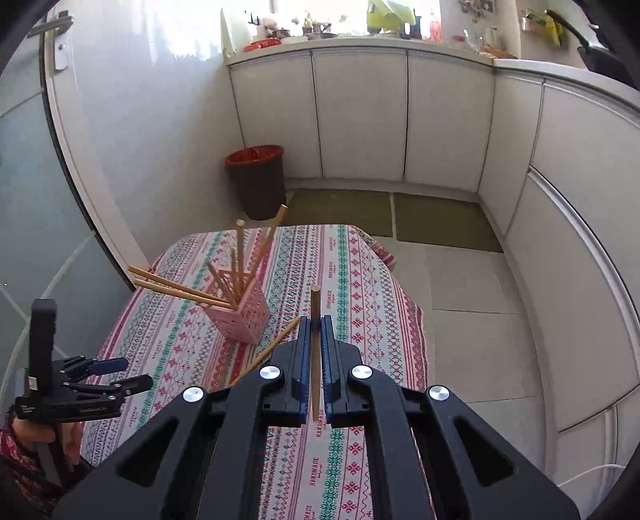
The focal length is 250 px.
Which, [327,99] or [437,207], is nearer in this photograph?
[327,99]

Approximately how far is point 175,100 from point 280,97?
0.486 m

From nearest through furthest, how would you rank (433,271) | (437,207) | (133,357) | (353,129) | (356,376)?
(356,376)
(133,357)
(433,271)
(353,129)
(437,207)

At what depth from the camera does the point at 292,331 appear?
1.289 ft

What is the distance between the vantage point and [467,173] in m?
0.971

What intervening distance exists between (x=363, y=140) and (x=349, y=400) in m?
1.141

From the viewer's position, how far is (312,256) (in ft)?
1.675

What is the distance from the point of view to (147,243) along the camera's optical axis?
0.661m

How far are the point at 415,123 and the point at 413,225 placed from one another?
1.514ft

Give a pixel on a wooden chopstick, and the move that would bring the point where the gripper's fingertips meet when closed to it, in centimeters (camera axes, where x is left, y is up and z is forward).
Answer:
(315, 308), offset (0.1, 1.5, -0.9)

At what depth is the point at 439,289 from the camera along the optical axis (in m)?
0.740

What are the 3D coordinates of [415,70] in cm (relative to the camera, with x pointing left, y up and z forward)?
(-40.9, 79.4, 71.5)

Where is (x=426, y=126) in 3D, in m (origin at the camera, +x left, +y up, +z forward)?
(-0.488, 0.607, 0.881)

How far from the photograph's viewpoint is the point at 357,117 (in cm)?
93.8

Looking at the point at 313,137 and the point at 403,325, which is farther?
the point at 313,137

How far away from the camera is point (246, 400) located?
6.3cm

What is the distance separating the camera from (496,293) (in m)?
0.689

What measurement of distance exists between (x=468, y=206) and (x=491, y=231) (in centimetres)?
21.0
